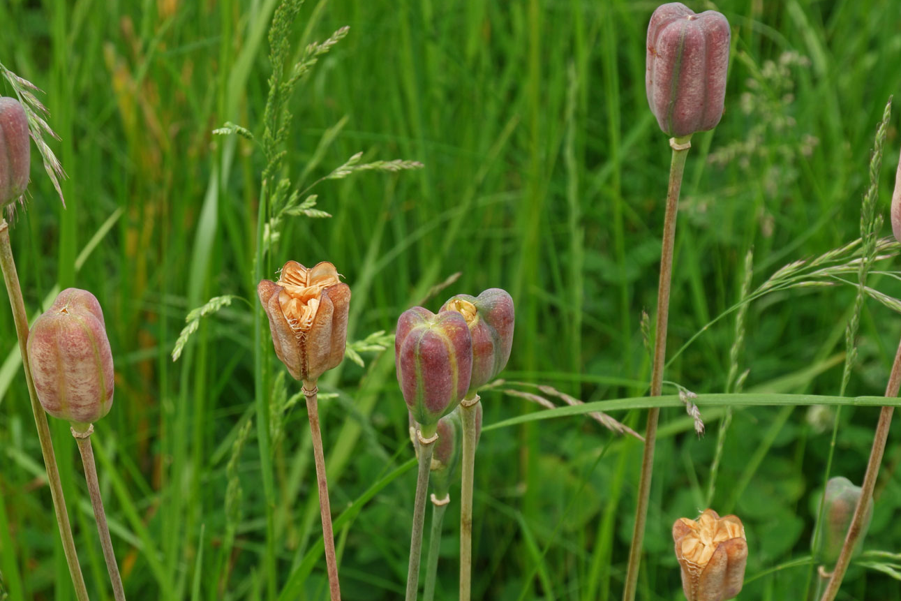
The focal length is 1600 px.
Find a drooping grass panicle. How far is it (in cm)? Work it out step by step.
Location: (734, 369)
Endpoints: (712, 503), (751, 248)
Apparent span = √((751 − 712)² + (503 − 248)²) = 258 px
Physical span ≈ 4.5 cm
Distance = focal length × physical span ÷ apparent span = 1600 × 4.5 ÷ 258 = 27.9 cm
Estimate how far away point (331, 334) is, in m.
0.228
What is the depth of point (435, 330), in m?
0.221
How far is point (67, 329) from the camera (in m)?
0.219
